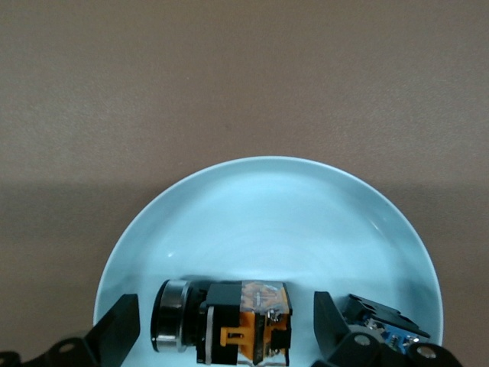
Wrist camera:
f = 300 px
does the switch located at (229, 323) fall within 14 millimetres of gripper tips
no
